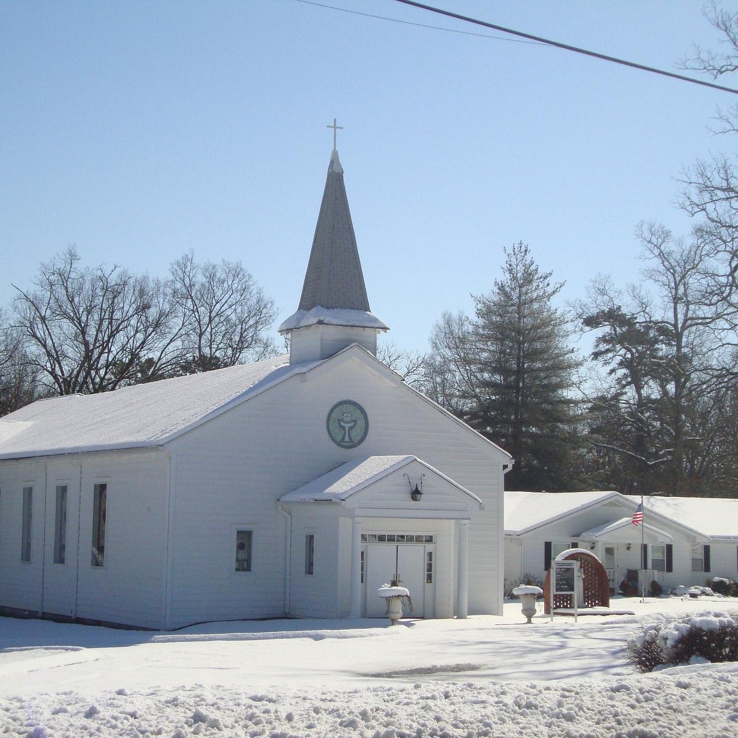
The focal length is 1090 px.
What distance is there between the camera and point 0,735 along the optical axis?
36.5 feet

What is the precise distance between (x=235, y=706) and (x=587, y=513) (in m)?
31.7

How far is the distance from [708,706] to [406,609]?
1529 centimetres

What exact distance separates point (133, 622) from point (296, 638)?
6581 millimetres

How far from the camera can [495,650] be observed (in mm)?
19641

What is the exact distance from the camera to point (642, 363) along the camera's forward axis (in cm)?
5438

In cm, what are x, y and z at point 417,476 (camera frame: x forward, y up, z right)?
(2689, -265, 121)

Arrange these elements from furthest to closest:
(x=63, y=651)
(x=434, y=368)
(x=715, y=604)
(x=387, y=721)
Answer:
(x=434, y=368) → (x=715, y=604) → (x=63, y=651) → (x=387, y=721)

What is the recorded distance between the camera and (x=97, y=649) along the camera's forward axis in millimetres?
20234

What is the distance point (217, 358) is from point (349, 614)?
3950 centimetres

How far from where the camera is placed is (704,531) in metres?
44.2

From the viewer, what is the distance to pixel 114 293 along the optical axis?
2557 inches

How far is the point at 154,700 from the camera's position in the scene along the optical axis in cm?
1252

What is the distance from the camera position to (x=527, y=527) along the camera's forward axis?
40.3 metres

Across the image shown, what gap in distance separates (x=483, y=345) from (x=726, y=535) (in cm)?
1907

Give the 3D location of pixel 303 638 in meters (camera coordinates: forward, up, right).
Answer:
(21.83, -5.40, -1.31)

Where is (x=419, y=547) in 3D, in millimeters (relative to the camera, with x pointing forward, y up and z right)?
(27844, -4554, 1282)

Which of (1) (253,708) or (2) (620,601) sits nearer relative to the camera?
(1) (253,708)

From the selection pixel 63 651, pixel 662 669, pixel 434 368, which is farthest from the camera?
pixel 434 368

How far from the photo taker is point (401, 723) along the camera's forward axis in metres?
11.5

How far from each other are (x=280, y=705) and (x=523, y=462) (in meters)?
45.2

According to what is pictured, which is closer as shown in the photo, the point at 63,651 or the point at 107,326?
the point at 63,651
